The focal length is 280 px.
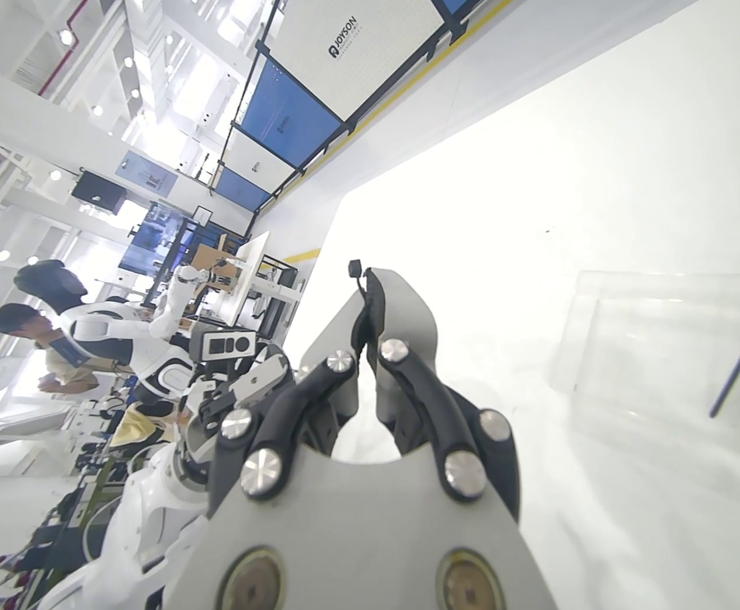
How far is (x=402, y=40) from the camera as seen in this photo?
1888 millimetres

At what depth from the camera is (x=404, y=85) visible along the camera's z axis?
2.126 meters

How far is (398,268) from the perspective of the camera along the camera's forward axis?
43.5cm

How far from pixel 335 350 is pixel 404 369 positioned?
0.086 ft

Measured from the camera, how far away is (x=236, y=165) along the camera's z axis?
4.024 m

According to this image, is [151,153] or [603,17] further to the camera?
[151,153]

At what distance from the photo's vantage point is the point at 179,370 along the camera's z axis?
164.5 centimetres

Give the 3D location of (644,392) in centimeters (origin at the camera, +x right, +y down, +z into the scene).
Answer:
(19.0, 5.9, 18.1)

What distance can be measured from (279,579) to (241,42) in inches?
222.06

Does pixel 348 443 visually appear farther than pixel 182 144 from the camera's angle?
No

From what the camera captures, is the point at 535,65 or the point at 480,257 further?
the point at 535,65

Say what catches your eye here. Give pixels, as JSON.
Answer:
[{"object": "clear plastic sheet", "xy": [650, 337]}, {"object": "black zip tie", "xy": [355, 269]}, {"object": "thin dark strip", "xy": [729, 385]}]

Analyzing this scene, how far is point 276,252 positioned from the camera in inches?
129.97

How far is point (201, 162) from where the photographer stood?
4.437 m

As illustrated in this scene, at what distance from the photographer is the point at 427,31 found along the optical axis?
1.804 metres

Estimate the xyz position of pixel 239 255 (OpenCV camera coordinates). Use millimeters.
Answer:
(-975, -388, 1999)

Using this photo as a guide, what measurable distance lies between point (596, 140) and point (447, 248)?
0.185 metres

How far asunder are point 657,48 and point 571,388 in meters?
0.335
